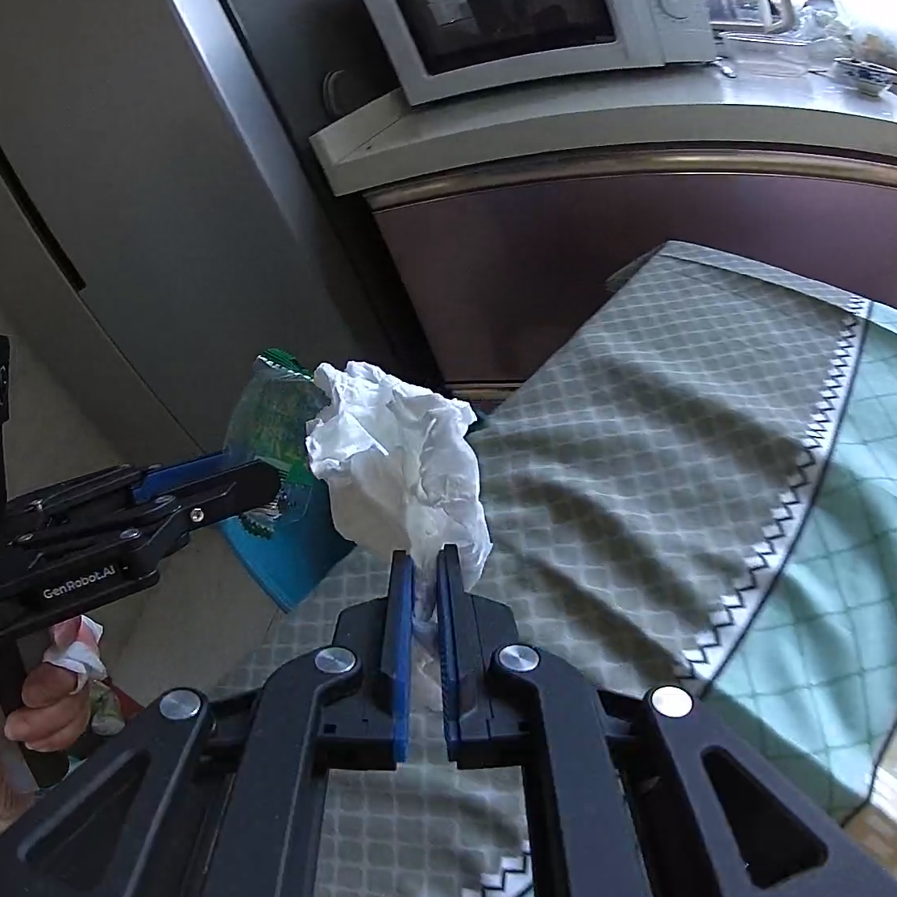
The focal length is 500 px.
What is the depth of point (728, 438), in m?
0.205
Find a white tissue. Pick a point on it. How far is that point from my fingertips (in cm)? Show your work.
Where the fingertips would meet: at (423, 581), depth ≈ 12.9 cm
White tissue: at (396, 462), depth ≈ 14.4 cm
Forward = object depth − fingertip depth = 14.4 − 12.9 = 1.5 cm
Right of the fingertips ≈ -0.8 cm
Down from the fingertips ≈ -3.1 cm
Distance = √(forward² + right² + down²) = √(1.5² + (-0.8)² + (-3.1)²) = 3.5 cm
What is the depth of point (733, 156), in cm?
35.7
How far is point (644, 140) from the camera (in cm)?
38.3
